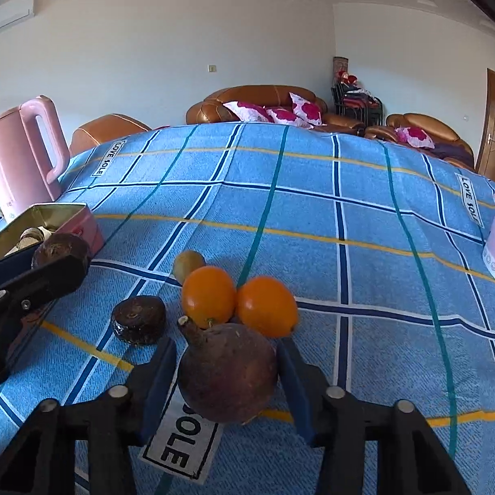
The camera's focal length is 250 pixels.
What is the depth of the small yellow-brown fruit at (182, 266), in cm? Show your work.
Physical span ≈ 2.5 cm
Opposite edges: (173, 275), (199, 253)
Span in pixels = √((199 − 173)² + (275 − 253)²) = 34 px
Depth = focal length × physical span / span in pixels = 250 × 2.5 / 34 = 18.4 cm
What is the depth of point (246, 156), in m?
0.31
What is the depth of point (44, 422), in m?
0.05
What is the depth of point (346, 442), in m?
0.05
